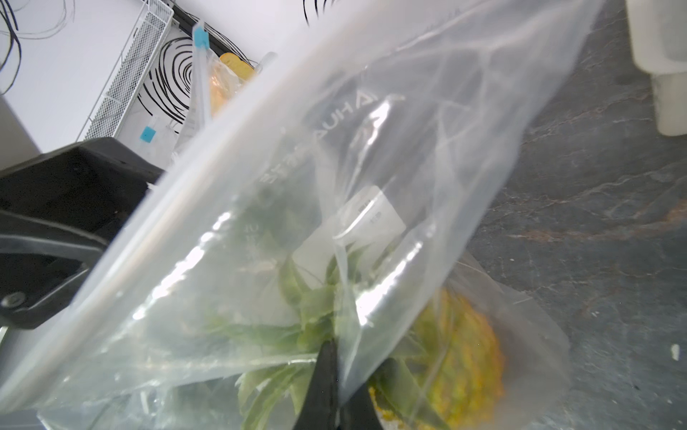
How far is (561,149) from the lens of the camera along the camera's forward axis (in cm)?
22.8

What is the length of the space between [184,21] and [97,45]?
204 millimetres

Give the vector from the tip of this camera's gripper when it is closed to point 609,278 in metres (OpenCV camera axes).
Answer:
(0.206, -0.005, 0.085)

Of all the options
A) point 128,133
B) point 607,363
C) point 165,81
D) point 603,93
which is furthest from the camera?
point 165,81

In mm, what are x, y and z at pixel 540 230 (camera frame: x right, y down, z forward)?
(187, 15, 219)

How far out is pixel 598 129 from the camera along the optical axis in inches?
8.41

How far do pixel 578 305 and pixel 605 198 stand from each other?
85mm

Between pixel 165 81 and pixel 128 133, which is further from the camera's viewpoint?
pixel 165 81

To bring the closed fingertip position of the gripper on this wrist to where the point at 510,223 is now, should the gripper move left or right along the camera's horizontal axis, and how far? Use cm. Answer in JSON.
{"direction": "right", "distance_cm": 17.2}

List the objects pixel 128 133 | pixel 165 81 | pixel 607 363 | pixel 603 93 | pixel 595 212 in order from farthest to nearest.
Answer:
pixel 165 81 → pixel 128 133 → pixel 603 93 → pixel 595 212 → pixel 607 363

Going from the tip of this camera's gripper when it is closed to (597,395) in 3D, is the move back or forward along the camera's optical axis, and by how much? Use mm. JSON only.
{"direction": "forward", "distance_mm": 72}

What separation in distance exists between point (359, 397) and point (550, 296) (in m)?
0.221

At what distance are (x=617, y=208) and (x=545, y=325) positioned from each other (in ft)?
0.340

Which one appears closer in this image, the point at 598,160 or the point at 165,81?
the point at 598,160

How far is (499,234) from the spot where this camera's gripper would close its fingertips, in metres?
0.222

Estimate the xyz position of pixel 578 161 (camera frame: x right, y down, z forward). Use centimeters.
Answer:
(21.9, -4.4, 21.6)

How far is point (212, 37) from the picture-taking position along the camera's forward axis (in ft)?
2.219

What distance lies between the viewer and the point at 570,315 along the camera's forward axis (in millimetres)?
188

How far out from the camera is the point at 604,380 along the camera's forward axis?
0.167 meters

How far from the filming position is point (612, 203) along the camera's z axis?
19.2 centimetres

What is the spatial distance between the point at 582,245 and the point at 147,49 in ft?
2.753

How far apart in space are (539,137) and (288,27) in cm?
57.0

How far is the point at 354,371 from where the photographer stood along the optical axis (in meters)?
0.074

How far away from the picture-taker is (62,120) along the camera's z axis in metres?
0.532

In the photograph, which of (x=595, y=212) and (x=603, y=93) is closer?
(x=595, y=212)

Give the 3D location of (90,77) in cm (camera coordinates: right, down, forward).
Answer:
(-57.1, -29.5, 55.4)

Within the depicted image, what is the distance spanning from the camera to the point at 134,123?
61.0cm
